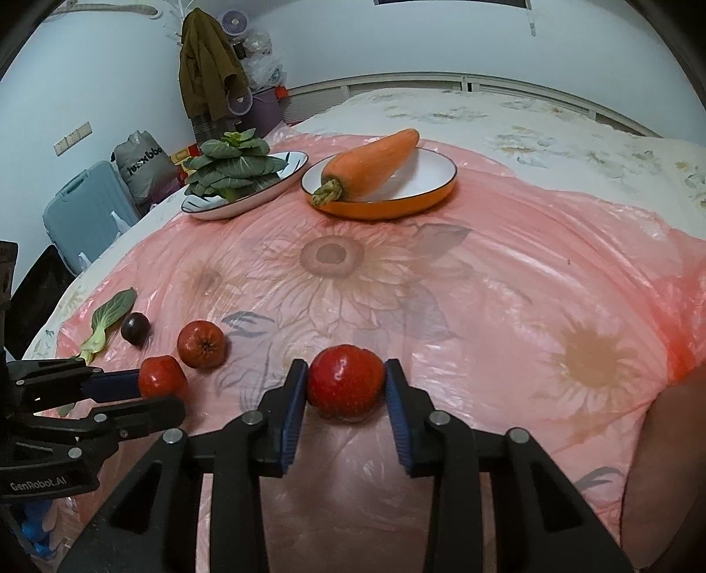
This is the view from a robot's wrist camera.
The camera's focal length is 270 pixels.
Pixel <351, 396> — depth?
100 millimeters.
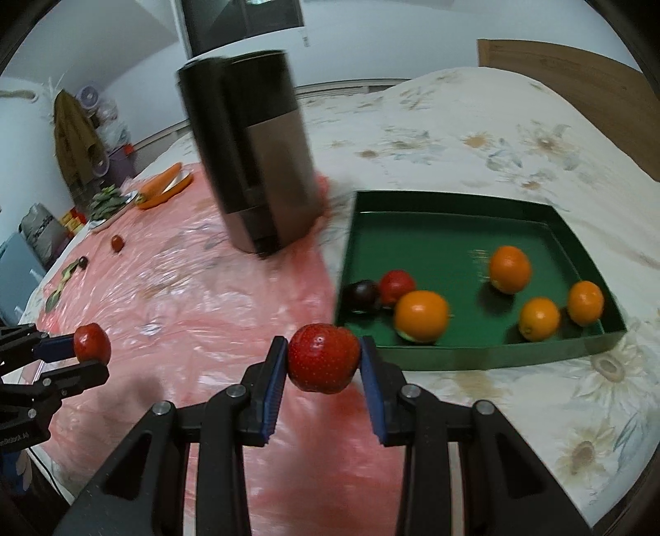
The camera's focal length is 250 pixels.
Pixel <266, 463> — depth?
117 millimeters.
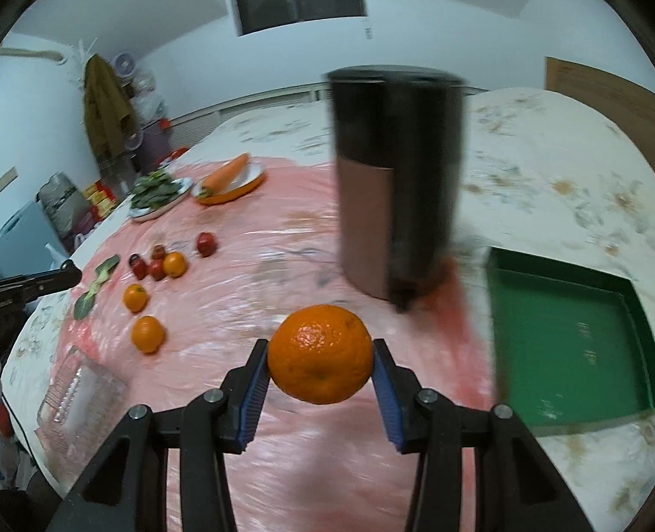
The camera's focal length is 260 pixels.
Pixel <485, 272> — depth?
288 millimeters.
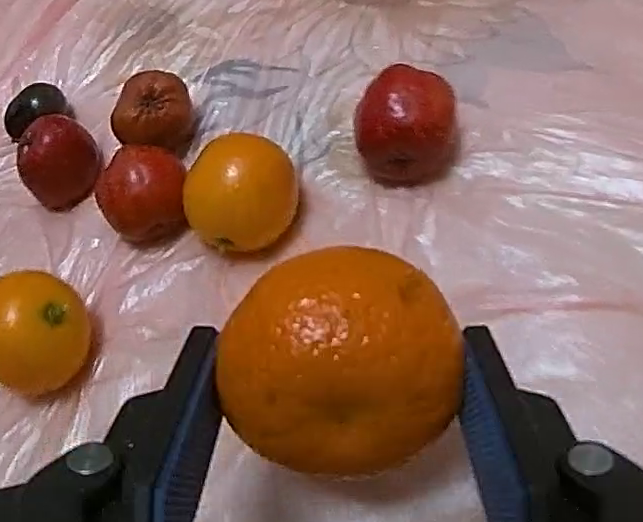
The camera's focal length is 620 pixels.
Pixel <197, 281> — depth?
191 millimeters.
